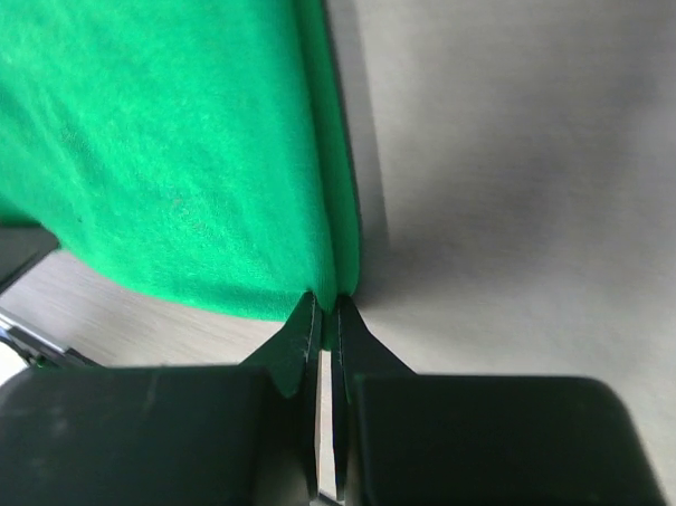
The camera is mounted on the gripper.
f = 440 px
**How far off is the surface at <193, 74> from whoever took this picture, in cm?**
The surface at <193, 74> sits about 11.7 centimetres away.

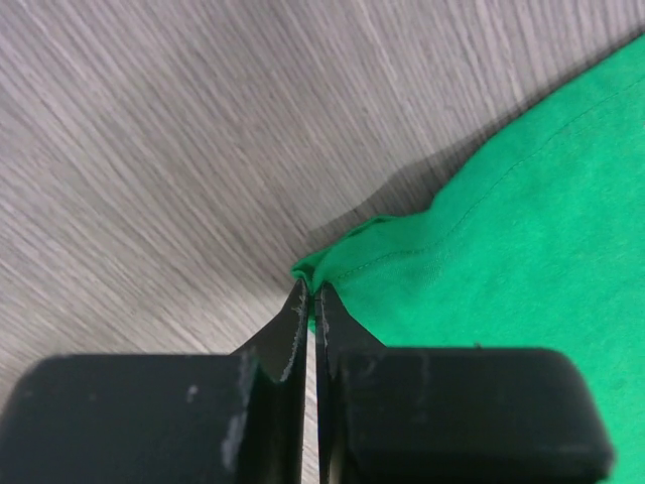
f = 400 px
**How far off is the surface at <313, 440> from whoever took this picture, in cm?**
The surface at <313, 440> sits about 18.7 centimetres away.

